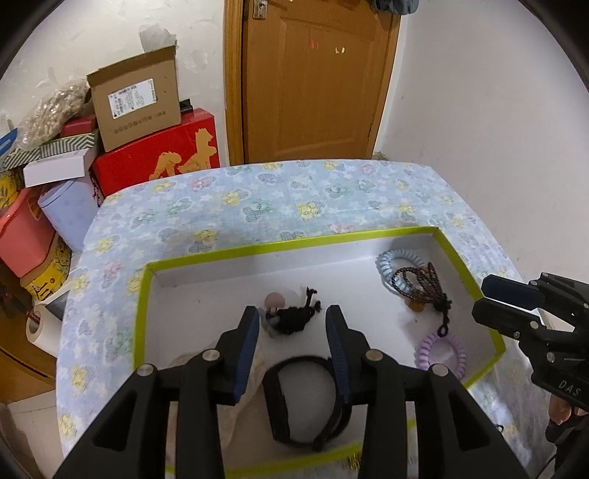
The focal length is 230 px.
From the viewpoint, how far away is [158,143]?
50.8 centimetres

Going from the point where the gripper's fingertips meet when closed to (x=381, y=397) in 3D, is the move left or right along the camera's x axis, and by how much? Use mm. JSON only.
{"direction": "right", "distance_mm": 28}

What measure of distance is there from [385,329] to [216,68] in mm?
867

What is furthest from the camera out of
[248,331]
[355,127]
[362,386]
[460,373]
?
[355,127]

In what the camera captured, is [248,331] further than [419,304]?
No

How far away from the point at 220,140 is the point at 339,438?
0.93 metres

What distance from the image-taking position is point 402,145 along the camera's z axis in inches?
45.75

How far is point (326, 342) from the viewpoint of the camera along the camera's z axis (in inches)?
6.14

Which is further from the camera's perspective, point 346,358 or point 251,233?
point 251,233

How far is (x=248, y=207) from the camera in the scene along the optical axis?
248mm

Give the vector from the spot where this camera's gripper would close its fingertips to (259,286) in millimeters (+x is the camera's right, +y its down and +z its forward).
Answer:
(-26, -7, 54)

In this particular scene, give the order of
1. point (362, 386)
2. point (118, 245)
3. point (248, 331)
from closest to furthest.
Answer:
point (362, 386)
point (248, 331)
point (118, 245)

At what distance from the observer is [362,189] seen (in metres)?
0.29

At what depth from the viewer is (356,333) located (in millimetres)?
90

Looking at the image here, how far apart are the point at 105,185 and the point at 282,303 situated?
0.66 m

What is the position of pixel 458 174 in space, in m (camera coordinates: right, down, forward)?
(0.898, -0.420, 0.922)

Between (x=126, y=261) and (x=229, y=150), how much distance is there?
2.530ft

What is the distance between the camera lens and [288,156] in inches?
38.83

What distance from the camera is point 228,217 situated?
0.24 metres

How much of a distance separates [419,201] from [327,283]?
212mm

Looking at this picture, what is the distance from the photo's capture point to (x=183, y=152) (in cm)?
58.3

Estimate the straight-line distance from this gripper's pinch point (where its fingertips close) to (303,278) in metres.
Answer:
0.06

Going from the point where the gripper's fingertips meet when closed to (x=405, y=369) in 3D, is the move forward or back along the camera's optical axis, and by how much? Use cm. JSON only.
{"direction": "back", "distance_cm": 6.1}

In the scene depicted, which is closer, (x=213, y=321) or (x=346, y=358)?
(x=346, y=358)

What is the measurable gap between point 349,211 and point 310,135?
865mm

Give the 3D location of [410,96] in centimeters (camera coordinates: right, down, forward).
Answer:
(68.1, -89.5, 93.6)

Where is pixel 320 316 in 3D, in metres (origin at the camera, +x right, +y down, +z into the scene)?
(0.023, 0.049, 0.169)
